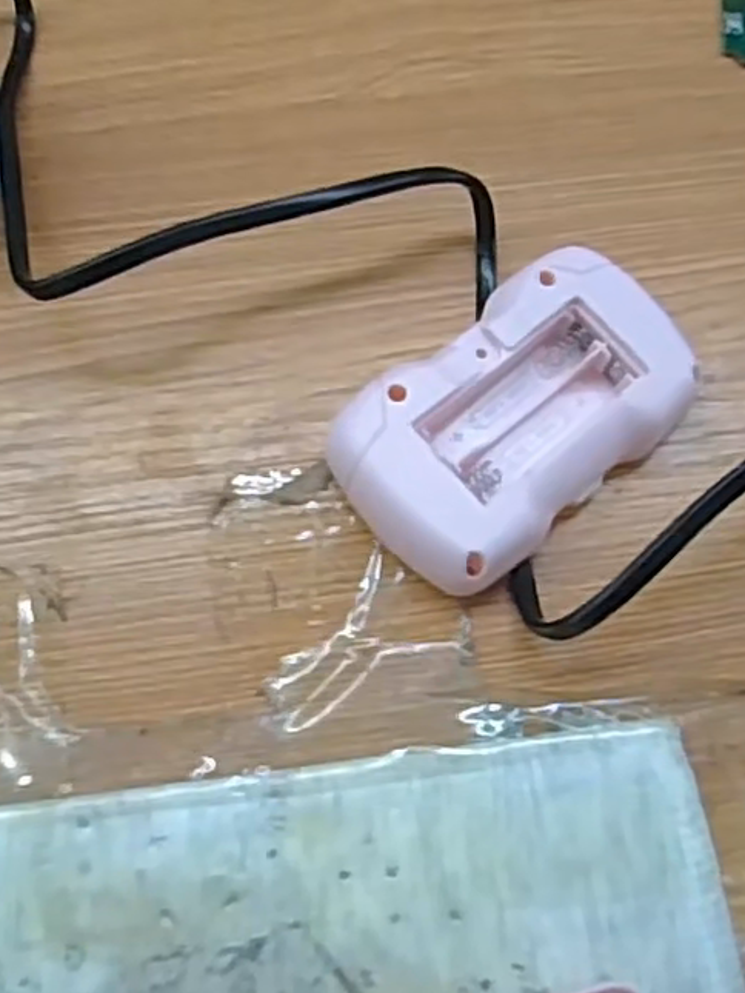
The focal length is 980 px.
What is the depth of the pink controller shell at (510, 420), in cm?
23.4
